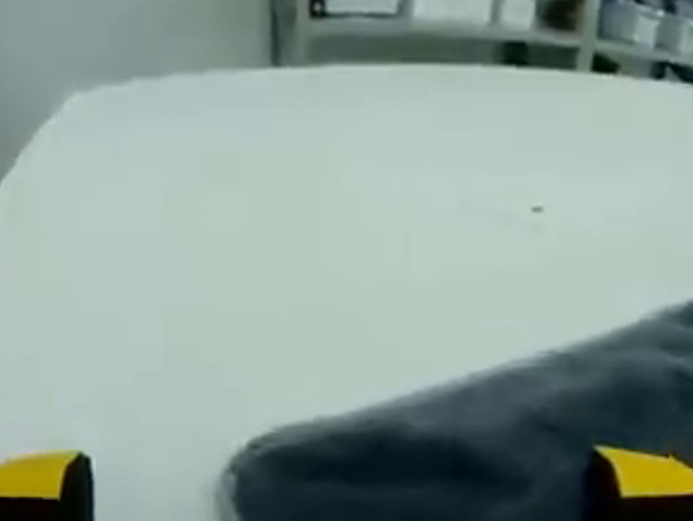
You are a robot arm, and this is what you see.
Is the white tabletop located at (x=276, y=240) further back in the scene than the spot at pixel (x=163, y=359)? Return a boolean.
True
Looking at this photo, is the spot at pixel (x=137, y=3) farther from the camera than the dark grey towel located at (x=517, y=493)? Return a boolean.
True
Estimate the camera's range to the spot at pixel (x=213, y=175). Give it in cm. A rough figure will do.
It's roughly 44 centimetres from the lens.
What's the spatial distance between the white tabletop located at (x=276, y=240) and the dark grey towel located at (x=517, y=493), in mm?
I get 233 millimetres.
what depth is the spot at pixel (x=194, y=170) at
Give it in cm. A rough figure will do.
Estimated at 45 centimetres.
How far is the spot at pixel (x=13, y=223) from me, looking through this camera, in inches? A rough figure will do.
About 14 inches from the camera.
